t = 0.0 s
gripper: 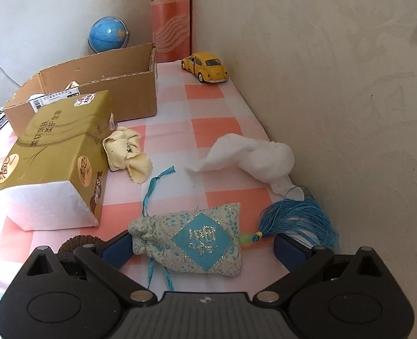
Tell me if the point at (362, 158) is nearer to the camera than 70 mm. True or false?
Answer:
false
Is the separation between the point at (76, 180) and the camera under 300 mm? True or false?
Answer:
true
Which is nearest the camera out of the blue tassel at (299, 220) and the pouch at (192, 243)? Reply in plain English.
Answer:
Measured from the camera, the closer of the blue tassel at (299, 220) and the pouch at (192, 243) is the pouch.
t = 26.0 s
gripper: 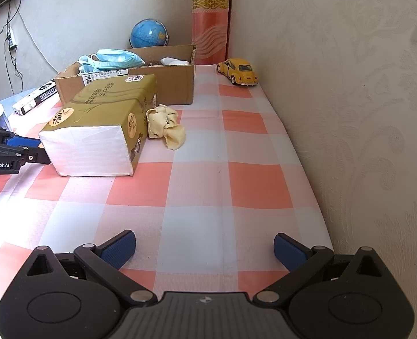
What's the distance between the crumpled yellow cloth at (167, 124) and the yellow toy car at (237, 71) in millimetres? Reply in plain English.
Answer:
The crumpled yellow cloth at (167, 124) and the yellow toy car at (237, 71) sit about 221 mm from each other.
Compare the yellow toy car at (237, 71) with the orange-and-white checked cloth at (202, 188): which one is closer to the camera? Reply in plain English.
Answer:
Of the yellow toy car at (237, 71) and the orange-and-white checked cloth at (202, 188), the one in front from the camera's view is the orange-and-white checked cloth.
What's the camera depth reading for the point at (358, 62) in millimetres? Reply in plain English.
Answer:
The point at (358, 62) sits 125 mm from the camera.
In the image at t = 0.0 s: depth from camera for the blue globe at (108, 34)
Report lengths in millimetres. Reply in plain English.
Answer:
Seen from the camera, the blue globe at (108, 34) lies at a depth of 785 mm.
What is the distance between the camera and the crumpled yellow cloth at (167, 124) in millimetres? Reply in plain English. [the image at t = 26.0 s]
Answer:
Measured from the camera, the crumpled yellow cloth at (167, 124) is 232 mm away.
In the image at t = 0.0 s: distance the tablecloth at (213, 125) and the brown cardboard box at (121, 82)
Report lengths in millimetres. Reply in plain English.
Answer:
The vector from the tablecloth at (213, 125) to the brown cardboard box at (121, 82) has a length of 120 mm.
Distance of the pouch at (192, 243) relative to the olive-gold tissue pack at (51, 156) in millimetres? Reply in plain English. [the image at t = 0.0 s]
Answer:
The distance from the olive-gold tissue pack at (51, 156) to the pouch at (192, 243) is 118 mm.
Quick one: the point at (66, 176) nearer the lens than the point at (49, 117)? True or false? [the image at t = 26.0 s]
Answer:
true
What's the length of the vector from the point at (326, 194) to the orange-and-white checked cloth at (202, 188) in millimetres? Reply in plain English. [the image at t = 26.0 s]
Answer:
The direct distance between the point at (326, 194) and the orange-and-white checked cloth at (202, 188) works out to 119 mm.
